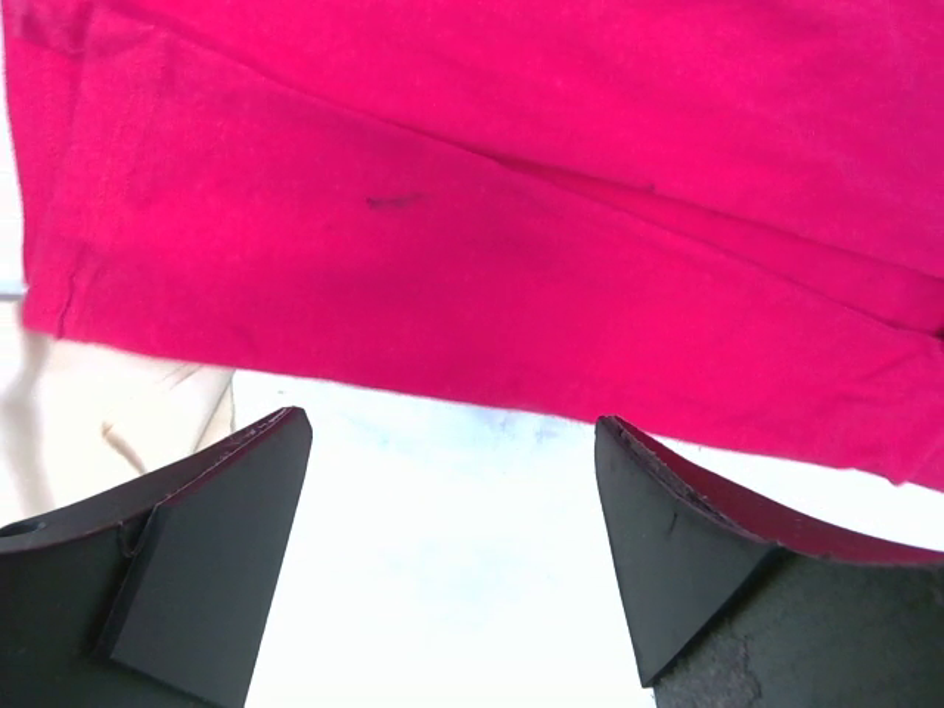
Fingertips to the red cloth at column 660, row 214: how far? 0.159 m
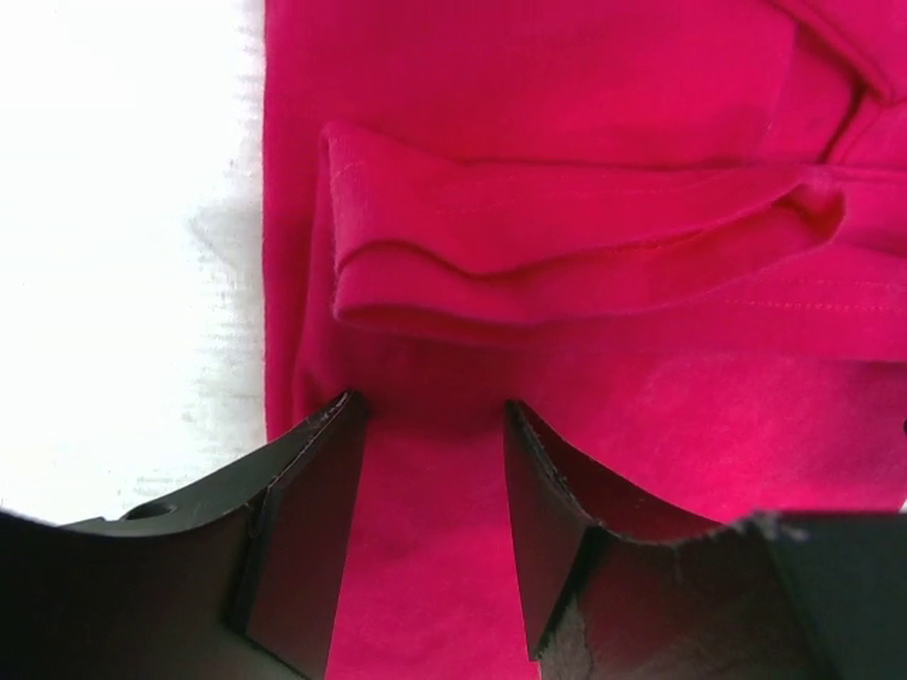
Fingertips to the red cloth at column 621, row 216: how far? 0.068 m
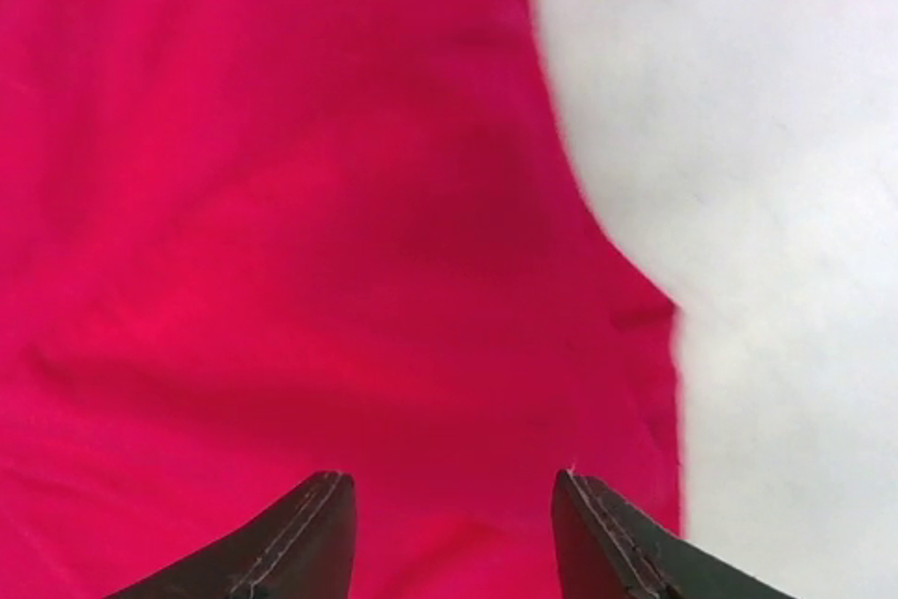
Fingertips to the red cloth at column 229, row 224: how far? 0.111 m
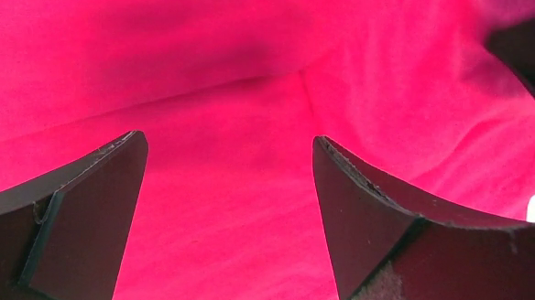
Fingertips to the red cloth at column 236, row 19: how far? 0.067 m
